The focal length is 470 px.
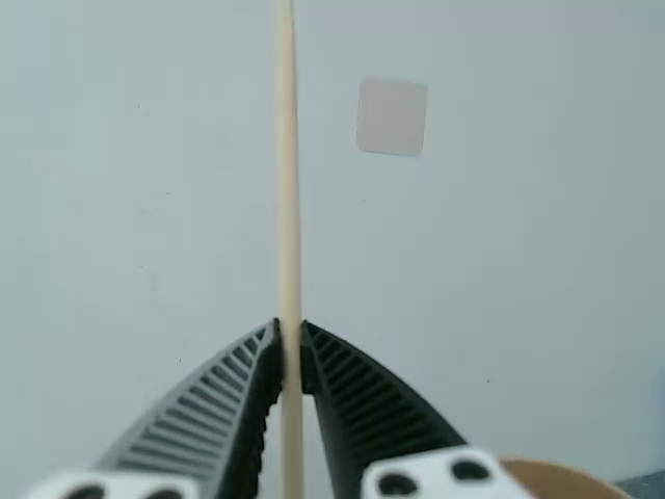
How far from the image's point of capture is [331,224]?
1.188 ft

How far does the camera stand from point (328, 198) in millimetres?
358

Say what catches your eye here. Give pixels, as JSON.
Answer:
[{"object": "small square plate", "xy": [391, 116]}, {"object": "wooden chopstick", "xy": [287, 156]}]

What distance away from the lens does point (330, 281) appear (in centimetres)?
37.2

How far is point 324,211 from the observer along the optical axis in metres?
0.360
